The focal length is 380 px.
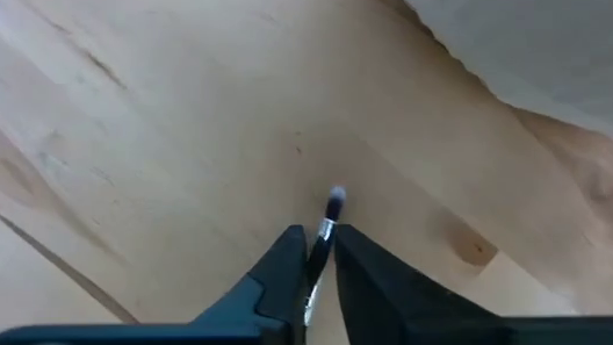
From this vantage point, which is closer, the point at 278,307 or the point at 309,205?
the point at 278,307

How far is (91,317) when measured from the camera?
0.10 metres

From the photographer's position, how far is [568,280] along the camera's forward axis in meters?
0.10

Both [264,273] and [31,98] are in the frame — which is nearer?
[264,273]

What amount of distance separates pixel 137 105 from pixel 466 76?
0.282ft

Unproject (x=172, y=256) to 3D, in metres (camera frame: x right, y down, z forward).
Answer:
(-0.036, 0.023, 0.100)

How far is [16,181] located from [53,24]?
0.04 m

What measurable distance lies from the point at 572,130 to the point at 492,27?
0.04 meters

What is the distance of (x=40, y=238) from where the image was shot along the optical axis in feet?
0.33

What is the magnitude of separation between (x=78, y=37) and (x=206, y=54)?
0.113 feet

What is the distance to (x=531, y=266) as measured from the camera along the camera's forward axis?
10.2cm

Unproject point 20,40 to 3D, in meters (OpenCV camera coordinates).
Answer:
(-0.076, -0.035, 0.097)

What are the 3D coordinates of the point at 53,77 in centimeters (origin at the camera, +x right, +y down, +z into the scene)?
(-6.7, -2.5, 9.7)

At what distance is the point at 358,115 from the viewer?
9.9 cm

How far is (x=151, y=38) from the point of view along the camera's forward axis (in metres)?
0.10

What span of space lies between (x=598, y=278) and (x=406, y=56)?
0.256 feet

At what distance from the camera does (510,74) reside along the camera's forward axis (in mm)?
81

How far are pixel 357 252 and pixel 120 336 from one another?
0.06 metres

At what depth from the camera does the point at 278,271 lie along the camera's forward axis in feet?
0.25

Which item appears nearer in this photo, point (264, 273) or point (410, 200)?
point (264, 273)

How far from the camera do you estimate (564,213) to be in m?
0.10
